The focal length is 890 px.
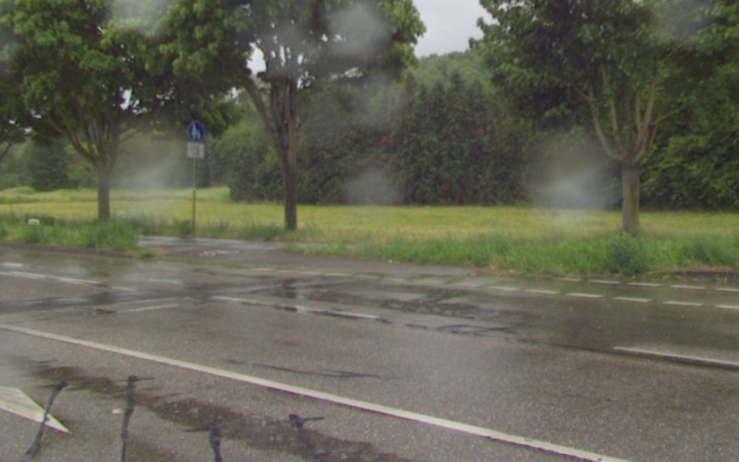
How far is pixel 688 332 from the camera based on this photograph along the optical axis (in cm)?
1532

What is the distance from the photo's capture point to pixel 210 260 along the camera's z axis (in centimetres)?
1962

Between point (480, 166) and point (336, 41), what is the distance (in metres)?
33.2

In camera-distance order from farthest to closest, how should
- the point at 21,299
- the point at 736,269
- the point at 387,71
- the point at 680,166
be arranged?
the point at 680,166
the point at 387,71
the point at 736,269
the point at 21,299

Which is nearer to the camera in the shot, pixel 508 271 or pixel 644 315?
pixel 644 315

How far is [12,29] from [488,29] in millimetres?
15875

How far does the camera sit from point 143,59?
27.4 meters

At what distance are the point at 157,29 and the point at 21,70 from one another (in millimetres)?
8450

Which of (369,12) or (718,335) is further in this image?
(369,12)

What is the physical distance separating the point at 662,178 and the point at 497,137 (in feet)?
42.4

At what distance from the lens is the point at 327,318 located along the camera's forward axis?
10.2 meters

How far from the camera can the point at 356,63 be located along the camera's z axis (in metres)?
24.0

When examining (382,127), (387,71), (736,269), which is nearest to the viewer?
(736,269)

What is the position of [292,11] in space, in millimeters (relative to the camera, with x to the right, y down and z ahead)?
(-2180, -6003, 24806)

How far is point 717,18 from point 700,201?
1069 inches

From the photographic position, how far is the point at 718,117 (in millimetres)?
20884

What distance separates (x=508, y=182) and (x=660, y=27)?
117 ft

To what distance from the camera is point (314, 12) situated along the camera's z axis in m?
22.1

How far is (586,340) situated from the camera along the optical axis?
69.9 feet

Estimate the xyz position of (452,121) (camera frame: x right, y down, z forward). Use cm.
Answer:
(557, -714, 5921)

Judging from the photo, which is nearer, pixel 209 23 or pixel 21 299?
pixel 21 299

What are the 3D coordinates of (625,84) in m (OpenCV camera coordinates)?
(6.04, -3.36, 20.93)

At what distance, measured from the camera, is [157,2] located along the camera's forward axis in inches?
914
